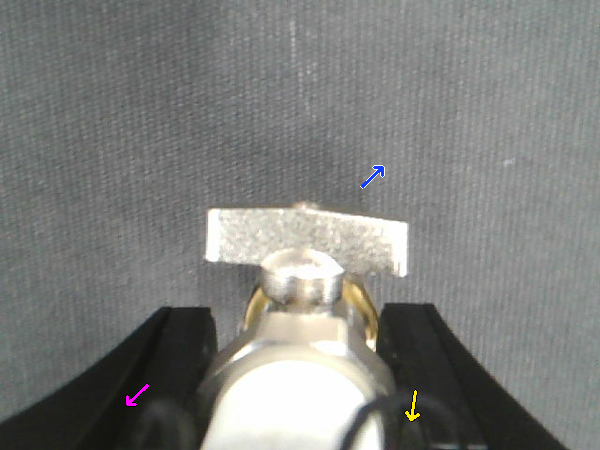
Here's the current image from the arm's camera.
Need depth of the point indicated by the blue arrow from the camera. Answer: I'd say 14.6 centimeters.
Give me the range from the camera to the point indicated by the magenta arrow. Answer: About 7.6 centimeters from the camera.
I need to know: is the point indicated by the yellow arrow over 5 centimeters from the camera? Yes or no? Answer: Yes.
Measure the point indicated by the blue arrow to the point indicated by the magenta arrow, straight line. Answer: That's roughly 10.0 centimeters.
